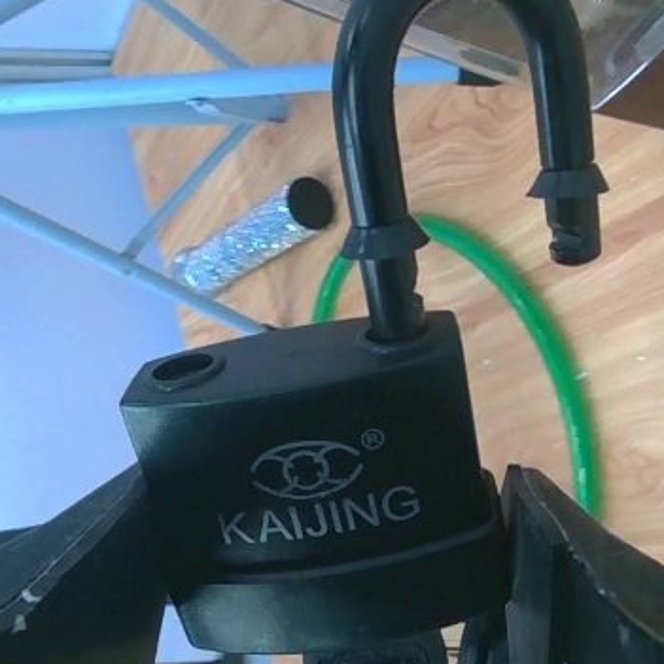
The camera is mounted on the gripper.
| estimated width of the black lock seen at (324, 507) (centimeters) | 5 |
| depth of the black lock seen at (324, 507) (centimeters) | 12 |
